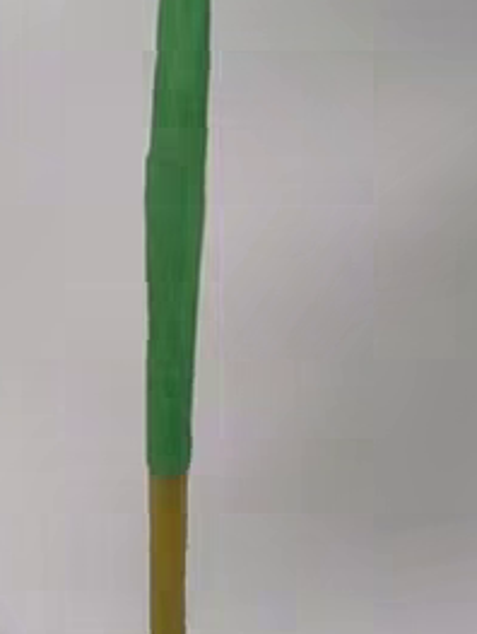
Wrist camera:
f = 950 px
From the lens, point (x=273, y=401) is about 28 cm away.
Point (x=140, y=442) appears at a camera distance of 28 cm.
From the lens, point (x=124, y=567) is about 30 cm away.
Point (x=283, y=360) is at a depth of 28 cm.
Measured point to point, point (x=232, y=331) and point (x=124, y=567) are 8 cm apart.
